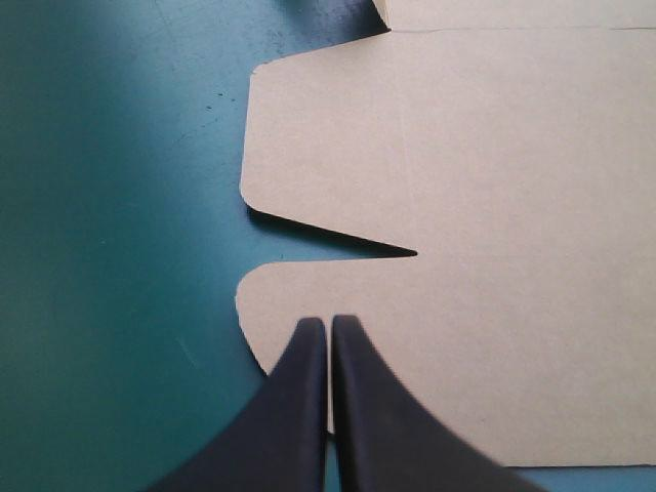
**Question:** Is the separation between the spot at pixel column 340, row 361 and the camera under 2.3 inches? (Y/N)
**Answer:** N

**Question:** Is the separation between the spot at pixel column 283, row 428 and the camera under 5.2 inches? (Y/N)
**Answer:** Y

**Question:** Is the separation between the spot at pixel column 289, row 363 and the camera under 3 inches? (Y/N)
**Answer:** N

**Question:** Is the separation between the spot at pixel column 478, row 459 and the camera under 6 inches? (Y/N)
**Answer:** Y

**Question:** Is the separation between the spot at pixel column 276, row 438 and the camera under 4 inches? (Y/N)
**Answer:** Y

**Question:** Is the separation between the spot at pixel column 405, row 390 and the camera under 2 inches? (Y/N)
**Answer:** N

